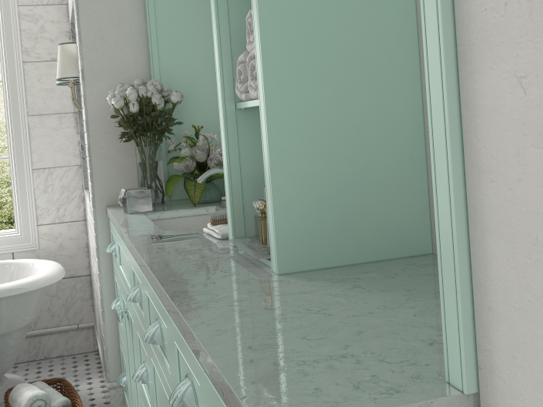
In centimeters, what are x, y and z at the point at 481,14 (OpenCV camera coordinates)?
(26, -24, 86)

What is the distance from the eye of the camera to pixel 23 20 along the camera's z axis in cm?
444

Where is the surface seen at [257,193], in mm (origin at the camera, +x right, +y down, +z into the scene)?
(-46, -31, 2179)

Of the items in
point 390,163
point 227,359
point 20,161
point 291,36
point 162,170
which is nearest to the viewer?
point 227,359

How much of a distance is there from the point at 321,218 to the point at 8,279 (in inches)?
122

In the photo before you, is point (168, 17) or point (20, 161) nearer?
point (168, 17)

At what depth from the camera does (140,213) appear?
315cm

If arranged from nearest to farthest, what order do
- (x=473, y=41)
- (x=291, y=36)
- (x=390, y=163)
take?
(x=473, y=41) < (x=291, y=36) < (x=390, y=163)

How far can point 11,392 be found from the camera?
3.36m

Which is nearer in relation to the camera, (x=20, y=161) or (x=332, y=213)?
(x=332, y=213)

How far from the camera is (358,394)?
3.27ft

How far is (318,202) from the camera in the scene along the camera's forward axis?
5.78 feet

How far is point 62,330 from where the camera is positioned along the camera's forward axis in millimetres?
4720

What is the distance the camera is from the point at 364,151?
5.86 ft

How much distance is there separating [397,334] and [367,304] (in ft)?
0.66

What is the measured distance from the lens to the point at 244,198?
7.11 ft

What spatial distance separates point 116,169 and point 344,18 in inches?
82.6

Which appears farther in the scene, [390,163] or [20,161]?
[20,161]

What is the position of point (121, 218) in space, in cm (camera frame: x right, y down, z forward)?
(-67, 7, 304)

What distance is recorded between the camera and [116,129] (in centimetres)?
353

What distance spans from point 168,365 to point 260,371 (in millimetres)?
738

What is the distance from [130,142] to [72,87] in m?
0.58

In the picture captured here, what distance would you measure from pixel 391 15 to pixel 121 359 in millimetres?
2485
